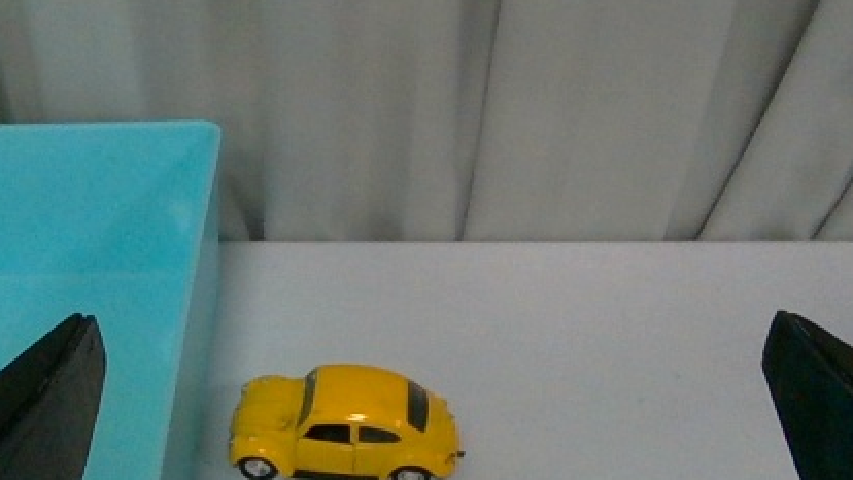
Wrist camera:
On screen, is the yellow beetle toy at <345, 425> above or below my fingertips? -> below
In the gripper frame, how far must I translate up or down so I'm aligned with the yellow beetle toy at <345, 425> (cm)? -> 21.6 cm down
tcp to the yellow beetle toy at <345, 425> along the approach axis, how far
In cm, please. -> ~17.4 cm
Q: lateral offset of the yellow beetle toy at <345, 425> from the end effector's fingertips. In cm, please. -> 1.0 cm left
